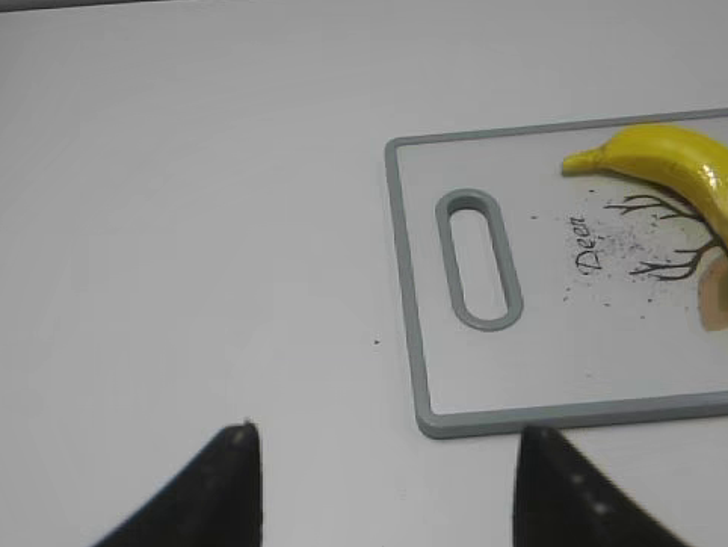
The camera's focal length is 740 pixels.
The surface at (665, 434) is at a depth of 36.7 centimeters.
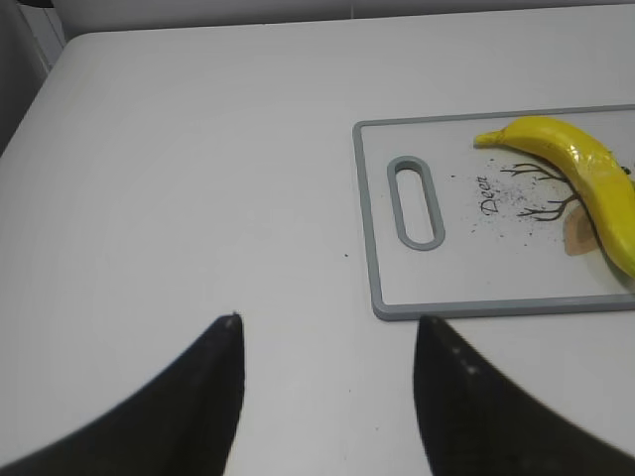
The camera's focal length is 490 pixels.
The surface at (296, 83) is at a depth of 56.6 centimeters.
